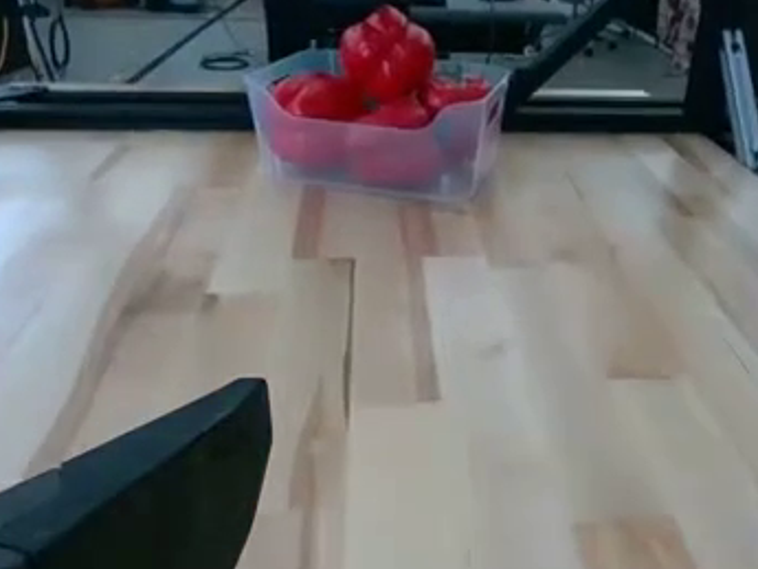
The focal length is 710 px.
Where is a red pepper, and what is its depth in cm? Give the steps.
Location: (387, 45)
Endpoints: (358, 25), (419, 86)
Span in pixels = sqrt((419 - 358)^2 + (86 - 25)^2) = 86 px
Physical span: about 6.9 cm
Distance from the camera = focal length * physical span / span in pixels = 710 * 6.9 / 86 = 57.0 cm
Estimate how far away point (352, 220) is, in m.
0.53
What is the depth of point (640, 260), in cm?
49.4
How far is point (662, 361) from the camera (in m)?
0.39
